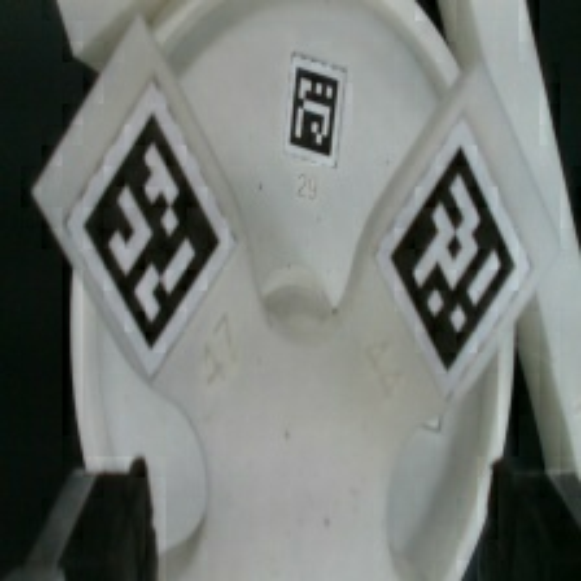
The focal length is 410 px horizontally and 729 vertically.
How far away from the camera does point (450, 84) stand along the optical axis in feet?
0.602

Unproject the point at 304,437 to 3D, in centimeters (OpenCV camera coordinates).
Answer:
(0.2, 1.8, 8.9)

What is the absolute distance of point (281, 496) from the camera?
90mm

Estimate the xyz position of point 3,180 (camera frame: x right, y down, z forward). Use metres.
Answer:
(-0.141, -0.029, 0.199)

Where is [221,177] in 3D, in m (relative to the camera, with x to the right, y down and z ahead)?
(-0.015, -0.013, 0.085)

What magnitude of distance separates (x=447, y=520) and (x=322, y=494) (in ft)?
0.449

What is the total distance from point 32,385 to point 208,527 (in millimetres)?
161

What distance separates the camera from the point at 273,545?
9.1cm

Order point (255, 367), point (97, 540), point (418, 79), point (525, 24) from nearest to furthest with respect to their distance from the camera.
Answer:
1. point (97, 540)
2. point (255, 367)
3. point (525, 24)
4. point (418, 79)

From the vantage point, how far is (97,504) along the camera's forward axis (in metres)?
0.071

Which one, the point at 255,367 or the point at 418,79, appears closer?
the point at 255,367

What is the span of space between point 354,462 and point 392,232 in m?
0.029

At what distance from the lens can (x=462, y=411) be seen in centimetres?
20.0

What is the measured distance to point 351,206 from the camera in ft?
0.647

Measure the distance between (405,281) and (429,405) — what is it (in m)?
0.017

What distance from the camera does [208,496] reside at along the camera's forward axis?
0.294ft

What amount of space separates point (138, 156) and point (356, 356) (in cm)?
5.0

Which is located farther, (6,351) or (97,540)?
(6,351)

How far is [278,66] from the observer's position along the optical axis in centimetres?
19.4

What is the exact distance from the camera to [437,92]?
0.189m

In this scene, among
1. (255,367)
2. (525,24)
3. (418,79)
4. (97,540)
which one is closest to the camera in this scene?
(97,540)

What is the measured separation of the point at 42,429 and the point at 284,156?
144mm
